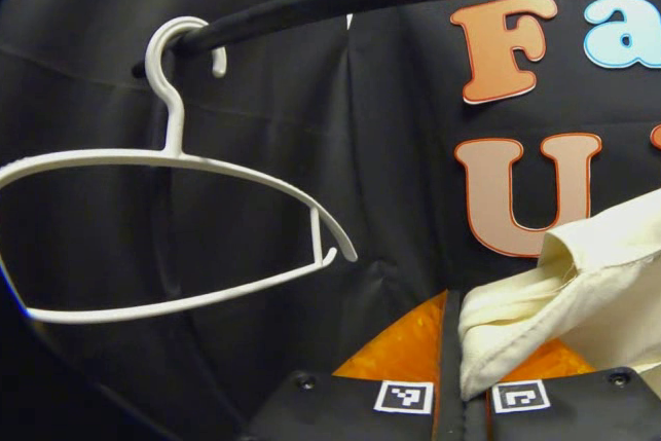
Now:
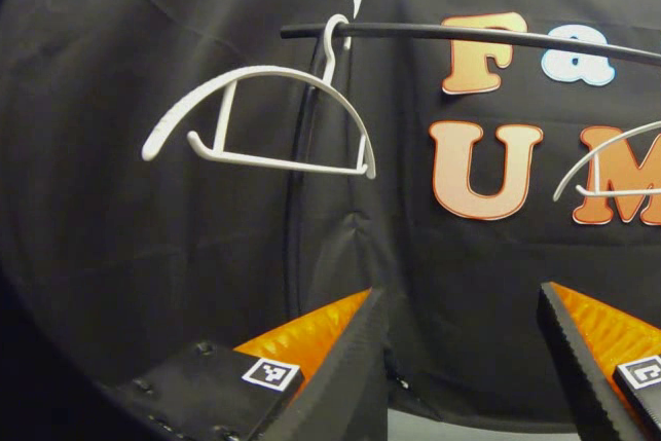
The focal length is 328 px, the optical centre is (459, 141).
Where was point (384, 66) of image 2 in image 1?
[391, 78]
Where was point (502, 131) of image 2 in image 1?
[547, 144]
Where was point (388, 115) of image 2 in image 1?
[403, 138]
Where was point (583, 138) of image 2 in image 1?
[653, 140]
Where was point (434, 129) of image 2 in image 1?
[460, 151]
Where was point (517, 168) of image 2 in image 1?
[573, 189]
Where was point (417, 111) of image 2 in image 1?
[437, 130]
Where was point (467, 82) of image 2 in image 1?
[493, 86]
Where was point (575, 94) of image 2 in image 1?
[633, 82]
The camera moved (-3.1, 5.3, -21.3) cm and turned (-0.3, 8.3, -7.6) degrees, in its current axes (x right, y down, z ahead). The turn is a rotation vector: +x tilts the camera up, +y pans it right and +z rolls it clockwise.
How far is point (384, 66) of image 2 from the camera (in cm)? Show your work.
Match in image 1: (391, 78)
Lens distortion: too large to triangulate
Depth by eye ≈ 101.3 cm
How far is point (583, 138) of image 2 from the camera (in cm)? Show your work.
Match in image 1: (653, 140)
Lens distortion: too large to triangulate
Depth by eye ≈ 86.5 cm
